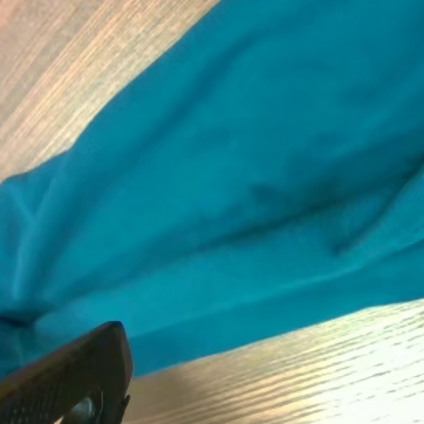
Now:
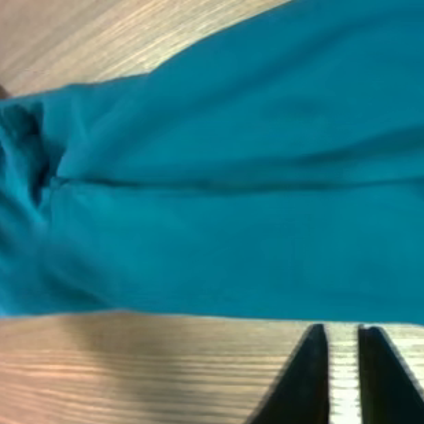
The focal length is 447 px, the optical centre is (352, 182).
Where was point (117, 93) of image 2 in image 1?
[52, 174]
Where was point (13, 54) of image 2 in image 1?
out of view
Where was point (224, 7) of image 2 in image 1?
[124, 65]
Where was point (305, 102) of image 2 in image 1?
[219, 130]
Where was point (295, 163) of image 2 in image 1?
[228, 190]
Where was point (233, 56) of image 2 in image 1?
[144, 108]
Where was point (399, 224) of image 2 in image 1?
[335, 217]
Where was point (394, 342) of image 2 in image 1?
[366, 330]
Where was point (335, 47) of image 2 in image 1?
[229, 72]
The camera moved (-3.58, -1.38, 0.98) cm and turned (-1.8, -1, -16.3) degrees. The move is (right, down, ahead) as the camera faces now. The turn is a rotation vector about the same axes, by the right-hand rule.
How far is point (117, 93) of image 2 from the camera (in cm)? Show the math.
Same point in image 1: (52, 174)
Lens distortion: small
Without the rotation = (52, 174) rotated by (1.8, 1, 16.3) degrees = (78, 78)
Parallax in x = 78 - 117 = -39 px
Pixels from centre = 78 - 352 = -274 px
Depth = (focal length × move right - pixels from centre × move ahead) / parallax = (447 × (-3.58) - (-274) × 0.98) / (-39) = (-1600.26 - (-268.52)) / (-39) = -1331.74 / (-39) = 34.1 cm
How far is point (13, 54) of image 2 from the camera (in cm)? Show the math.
Same point in image 1: out of view, so can't triangulate
Depth by eye ≈ 41.3 cm
